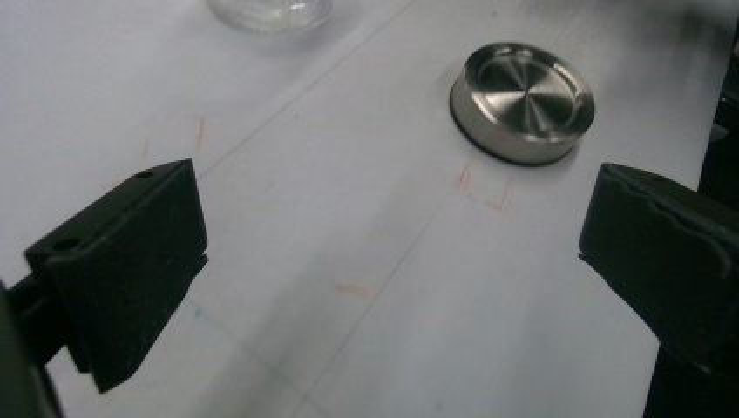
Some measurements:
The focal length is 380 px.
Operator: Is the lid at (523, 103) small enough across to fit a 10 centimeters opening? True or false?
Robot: true
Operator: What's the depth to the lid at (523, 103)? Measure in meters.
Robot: 0.192
